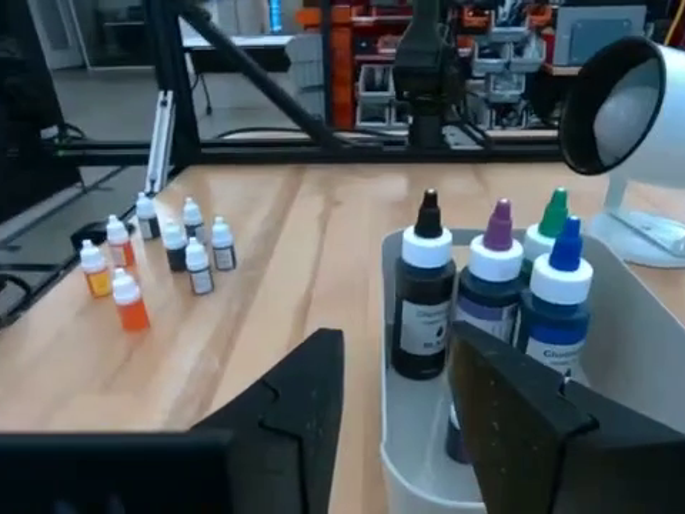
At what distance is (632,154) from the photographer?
0.34 m

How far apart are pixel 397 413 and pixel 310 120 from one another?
49.3cm

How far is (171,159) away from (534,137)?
549mm

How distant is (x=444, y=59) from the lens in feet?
1.98

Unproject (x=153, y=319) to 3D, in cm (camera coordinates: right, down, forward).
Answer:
(-14.8, 4.9, 36.4)

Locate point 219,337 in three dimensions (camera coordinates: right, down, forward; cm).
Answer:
(-9.1, 5.9, 34.1)

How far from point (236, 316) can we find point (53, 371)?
0.416ft

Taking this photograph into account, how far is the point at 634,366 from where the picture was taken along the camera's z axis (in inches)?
9.38

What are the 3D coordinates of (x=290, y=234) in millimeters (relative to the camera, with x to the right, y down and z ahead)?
(-54, -23, 484)

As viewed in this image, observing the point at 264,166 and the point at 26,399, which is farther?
the point at 264,166

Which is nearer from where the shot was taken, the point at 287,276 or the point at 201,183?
the point at 287,276

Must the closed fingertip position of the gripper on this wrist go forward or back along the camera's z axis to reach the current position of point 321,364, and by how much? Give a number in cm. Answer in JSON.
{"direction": "back", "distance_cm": 2.9}

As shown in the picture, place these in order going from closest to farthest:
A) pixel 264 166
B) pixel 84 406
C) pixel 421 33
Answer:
pixel 84 406 → pixel 421 33 → pixel 264 166

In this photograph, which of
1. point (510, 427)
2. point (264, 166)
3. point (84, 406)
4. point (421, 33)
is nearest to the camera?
point (510, 427)

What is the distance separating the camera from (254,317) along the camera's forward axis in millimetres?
361

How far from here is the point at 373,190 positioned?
1.924 ft

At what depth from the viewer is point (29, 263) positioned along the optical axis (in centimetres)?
221.8

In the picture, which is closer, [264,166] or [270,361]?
[270,361]

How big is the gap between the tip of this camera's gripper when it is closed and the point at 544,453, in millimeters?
49

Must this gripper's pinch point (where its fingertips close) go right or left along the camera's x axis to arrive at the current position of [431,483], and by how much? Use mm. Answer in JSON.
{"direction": "right", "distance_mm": 32}

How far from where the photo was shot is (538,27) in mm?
2020

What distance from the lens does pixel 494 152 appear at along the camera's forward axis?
0.66 metres

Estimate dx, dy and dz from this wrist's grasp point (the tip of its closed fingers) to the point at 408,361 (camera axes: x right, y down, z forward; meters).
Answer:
(0.028, 0.046, 0.175)

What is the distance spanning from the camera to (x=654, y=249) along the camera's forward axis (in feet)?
1.35

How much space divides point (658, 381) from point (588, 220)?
0.31m

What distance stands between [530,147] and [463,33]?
1631mm

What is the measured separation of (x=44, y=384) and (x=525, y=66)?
220.2 cm
